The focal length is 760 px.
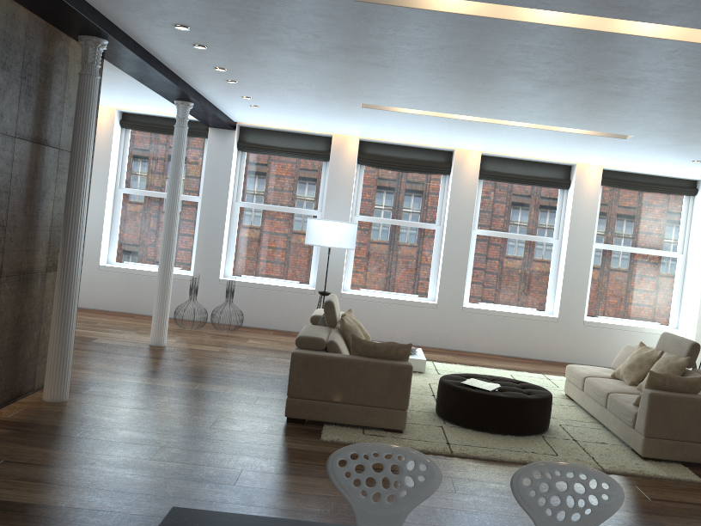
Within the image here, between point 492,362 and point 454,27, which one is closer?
point 454,27

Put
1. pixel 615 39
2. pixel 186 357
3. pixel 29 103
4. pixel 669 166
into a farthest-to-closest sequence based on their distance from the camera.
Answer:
pixel 669 166 → pixel 186 357 → pixel 29 103 → pixel 615 39

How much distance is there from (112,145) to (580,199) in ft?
23.1

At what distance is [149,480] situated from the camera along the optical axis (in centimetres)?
464

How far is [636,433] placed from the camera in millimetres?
6373

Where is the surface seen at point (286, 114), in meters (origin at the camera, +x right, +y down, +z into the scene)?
(-0.82, -1.90, 9.80)

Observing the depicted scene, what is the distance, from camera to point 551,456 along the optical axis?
6.02 meters

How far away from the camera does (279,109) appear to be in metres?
9.42

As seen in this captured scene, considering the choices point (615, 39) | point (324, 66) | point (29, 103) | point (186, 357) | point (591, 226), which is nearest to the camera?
point (615, 39)

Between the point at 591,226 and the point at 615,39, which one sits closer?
the point at 615,39

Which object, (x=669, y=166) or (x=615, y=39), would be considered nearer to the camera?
(x=615, y=39)

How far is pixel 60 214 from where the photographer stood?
647 cm

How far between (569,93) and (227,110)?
16.7 ft

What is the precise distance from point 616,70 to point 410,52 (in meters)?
1.51

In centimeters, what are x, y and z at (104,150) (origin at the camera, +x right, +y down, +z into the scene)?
(-364, -166, 1144)

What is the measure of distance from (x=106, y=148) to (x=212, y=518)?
32.9 ft

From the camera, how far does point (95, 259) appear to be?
37.8ft

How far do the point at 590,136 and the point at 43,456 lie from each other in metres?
6.48

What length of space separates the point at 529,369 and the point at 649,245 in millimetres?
3041

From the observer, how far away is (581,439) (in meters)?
6.69

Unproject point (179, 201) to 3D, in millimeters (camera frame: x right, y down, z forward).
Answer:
(-2023, -728, 9102)

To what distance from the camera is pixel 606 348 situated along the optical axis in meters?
11.4

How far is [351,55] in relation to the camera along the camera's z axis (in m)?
6.01
